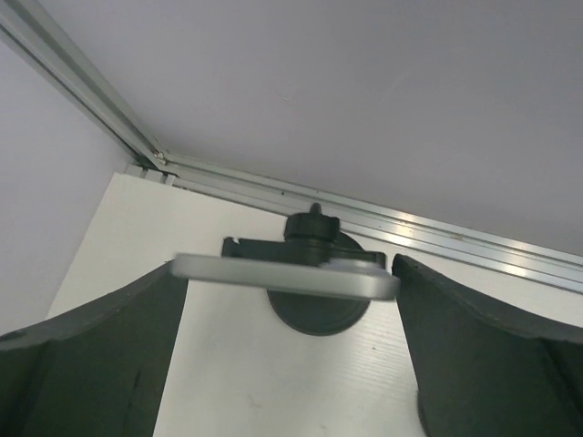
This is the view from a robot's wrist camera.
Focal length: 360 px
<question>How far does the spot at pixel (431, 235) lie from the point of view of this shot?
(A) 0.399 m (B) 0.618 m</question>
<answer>A</answer>
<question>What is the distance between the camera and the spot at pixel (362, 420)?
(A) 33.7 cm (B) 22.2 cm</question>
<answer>A</answer>
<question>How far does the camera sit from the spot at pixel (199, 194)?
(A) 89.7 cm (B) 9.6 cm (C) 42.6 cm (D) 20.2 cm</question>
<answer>C</answer>
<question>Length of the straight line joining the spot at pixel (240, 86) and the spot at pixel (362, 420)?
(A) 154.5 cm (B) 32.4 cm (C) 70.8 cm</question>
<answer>B</answer>
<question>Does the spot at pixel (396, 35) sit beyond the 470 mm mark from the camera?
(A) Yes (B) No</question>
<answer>B</answer>
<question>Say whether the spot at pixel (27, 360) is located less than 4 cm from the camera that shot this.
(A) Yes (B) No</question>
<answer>B</answer>
